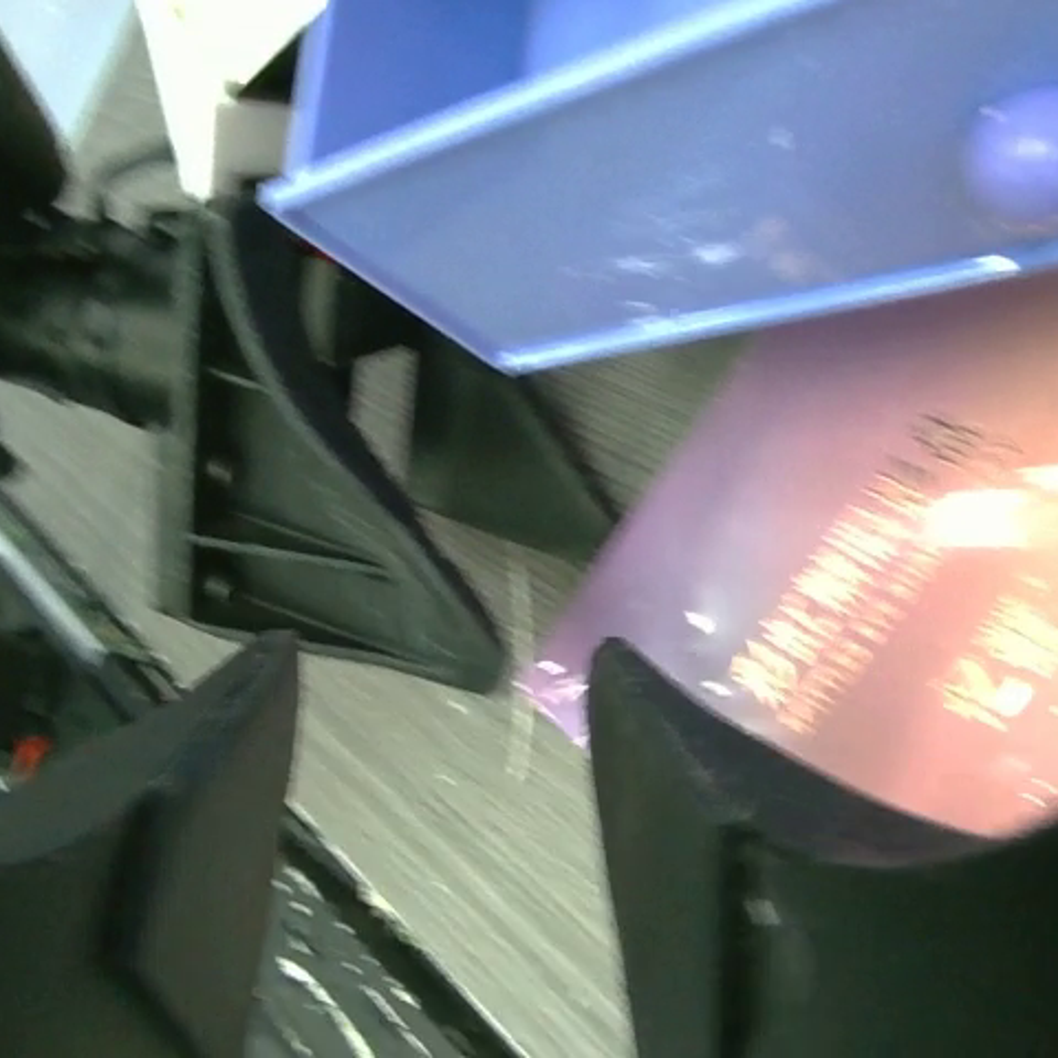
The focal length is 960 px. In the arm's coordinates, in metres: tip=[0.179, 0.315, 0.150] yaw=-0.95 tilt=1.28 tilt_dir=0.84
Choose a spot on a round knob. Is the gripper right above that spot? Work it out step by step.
Round knob: at (1048, 144)
Going straight down, the gripper lands at: (738, 743)
Offset right in the picture ≈ 0.093 m
Offset up in the picture ≈ 0.059 m
Picture right, in the arm's axes = (cos(yaw), sin(yaw)) = (cos(-0.95), sin(-0.95)) = (0.582, -0.813)
Picture up, in the arm's axes = (-sin(yaw), cos(yaw)) = (0.813, 0.582)
Move = offset right · picture right + offset up · picture up = 0.093 · (0.582, -0.813) + 0.059 · (0.813, 0.582) = (0.102, -0.041) m
New position = tip + move = (0.179, 0.315) + (0.102, -0.041) = (0.281, 0.274) m
Distance to move = √(0.102² + (-0.041)²) = 0.110 m
Lined up (within 0.02 m)? 0.110 ≥ 0.02, so no
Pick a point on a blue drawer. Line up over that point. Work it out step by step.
Blue drawer: at (613, 177)
Going straight down, the gripper lands at: (738, 743)
Offset right in the picture ≈ 0.036 m, after correcting for the viewing angle (in raw pixels, the point is left of the landing spot)
Offset up in the picture ≈ 0.074 m
Picture right, in the arm's axes = (cos(yaw), sin(yaw)) = (cos(-0.95), sin(-0.95)) = (0.582, -0.813)
Picture up, in the arm's axes = (-sin(yaw), cos(yaw)) = (0.813, 0.582)
Move = offset right · picture right + offset up · picture up = 0.036 · (0.582, -0.813) + 0.074 · (0.813, 0.582) = (0.081, 0.014) m
New position = tip + move = (0.179, 0.315) + (0.081, 0.014) = (0.260, 0.329) m
Distance to move = √(0.081² + 0.014²) = 0.082 m
Lined up before moving (within 0.02 m)? 0.082 ≥ 0.02, so no
